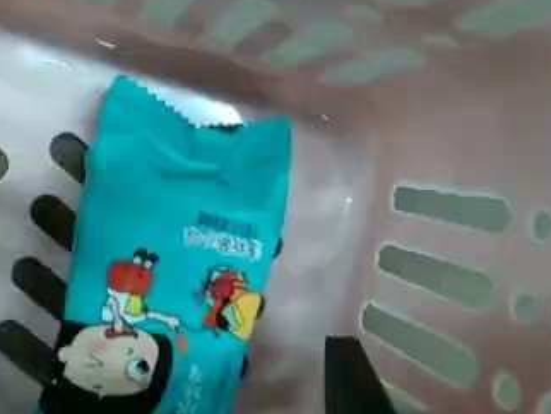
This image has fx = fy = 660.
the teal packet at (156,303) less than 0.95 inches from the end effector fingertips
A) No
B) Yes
B)

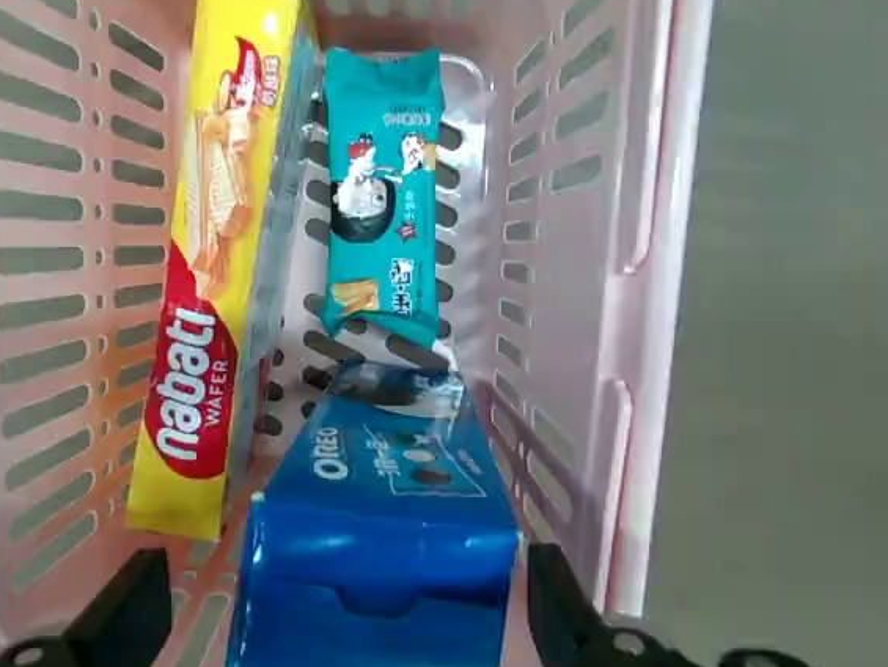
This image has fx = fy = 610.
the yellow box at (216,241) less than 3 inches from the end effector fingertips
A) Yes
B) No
B)

